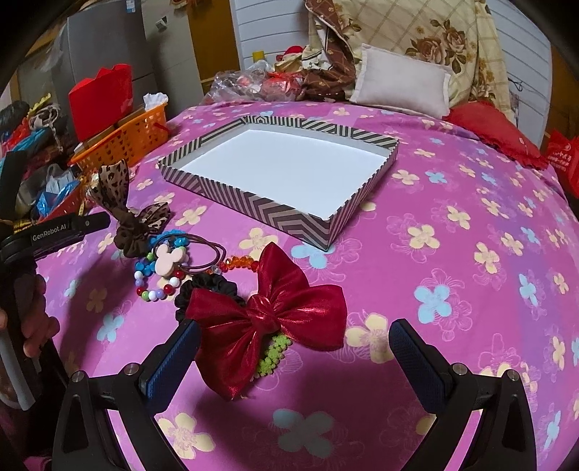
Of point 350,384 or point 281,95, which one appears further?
point 281,95

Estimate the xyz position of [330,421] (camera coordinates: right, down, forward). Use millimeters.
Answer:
(25, 103, 112)

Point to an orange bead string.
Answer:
(239, 262)

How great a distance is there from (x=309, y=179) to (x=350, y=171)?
6.0 cm

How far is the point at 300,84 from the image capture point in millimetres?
748

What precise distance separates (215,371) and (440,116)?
98.1cm

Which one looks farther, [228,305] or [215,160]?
[215,160]

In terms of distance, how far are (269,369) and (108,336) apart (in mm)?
170

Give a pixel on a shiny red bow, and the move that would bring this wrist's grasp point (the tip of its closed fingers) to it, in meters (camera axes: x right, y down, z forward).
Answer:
(267, 319), offset (-0.015, 0.001, 0.003)

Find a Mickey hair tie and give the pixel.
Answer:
(170, 259)

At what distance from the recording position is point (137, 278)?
0.189 m

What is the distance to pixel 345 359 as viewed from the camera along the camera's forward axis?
138mm

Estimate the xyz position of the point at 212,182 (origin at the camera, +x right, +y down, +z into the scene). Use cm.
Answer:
(-8.8, -8.5, 23.1)

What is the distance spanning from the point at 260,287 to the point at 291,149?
281mm

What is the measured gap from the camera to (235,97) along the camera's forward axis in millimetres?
730

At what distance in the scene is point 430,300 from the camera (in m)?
0.157

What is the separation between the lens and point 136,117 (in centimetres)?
38.9

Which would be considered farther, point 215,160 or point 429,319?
point 215,160

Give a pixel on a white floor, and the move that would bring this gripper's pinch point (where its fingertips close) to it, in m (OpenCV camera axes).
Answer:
(280,166), offset (-0.017, -0.169, 0.178)

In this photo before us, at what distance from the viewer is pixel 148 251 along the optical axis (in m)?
0.207

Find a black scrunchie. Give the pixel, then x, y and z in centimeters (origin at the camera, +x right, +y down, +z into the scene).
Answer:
(225, 286), at (-4.7, 2.0, 15.4)

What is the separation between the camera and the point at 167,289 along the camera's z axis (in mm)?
181

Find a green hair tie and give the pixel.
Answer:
(273, 353)
